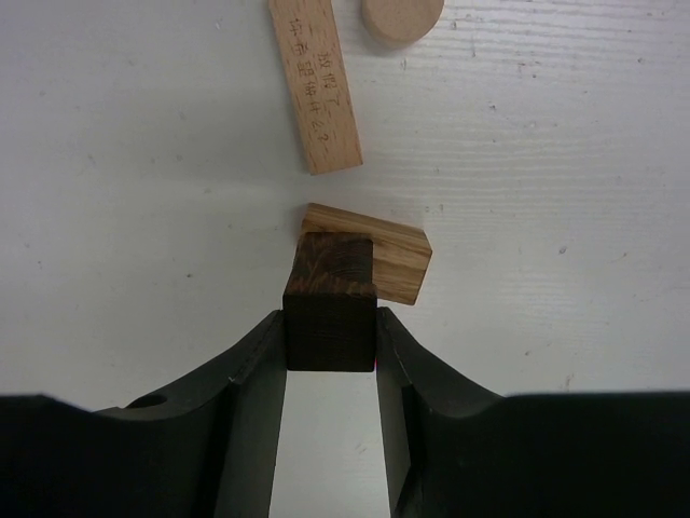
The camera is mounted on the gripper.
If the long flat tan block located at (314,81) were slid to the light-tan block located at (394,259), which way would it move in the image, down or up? down
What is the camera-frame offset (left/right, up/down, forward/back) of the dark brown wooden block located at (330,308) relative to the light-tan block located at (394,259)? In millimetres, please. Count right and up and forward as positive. [-26, -16, -54]
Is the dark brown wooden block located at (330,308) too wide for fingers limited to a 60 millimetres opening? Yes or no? no
